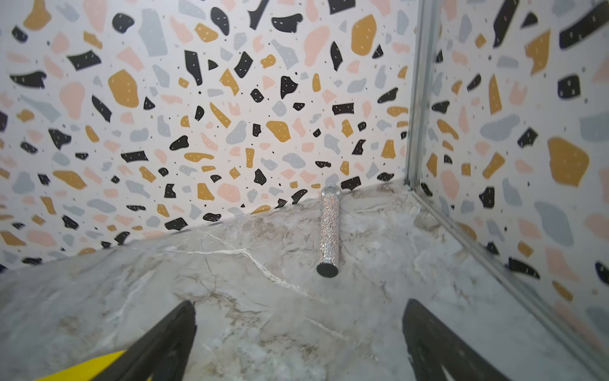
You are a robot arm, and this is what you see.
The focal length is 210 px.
Would lining up on the glittery silver cylinder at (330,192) mean heading right? Return a boolean.
True
What's the along-axis gap between the gripper tips and the glittery silver cylinder?
38.5 cm
